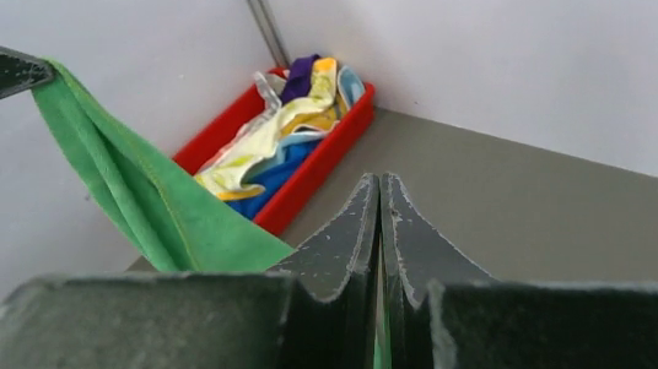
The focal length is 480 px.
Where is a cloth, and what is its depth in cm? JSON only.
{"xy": [298, 83], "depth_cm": 101.7}
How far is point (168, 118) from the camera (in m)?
0.926
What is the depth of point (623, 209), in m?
0.709
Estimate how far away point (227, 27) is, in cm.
98.5
